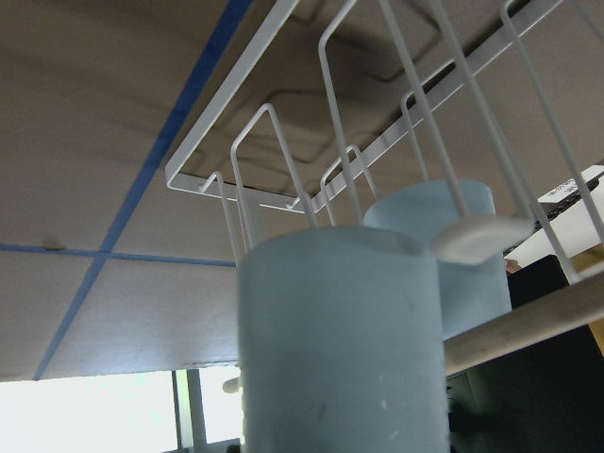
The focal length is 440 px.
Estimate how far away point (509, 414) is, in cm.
60.5
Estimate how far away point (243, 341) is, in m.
0.133
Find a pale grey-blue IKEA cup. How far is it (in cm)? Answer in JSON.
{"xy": [343, 362], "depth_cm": 11.3}
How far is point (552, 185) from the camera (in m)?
0.458
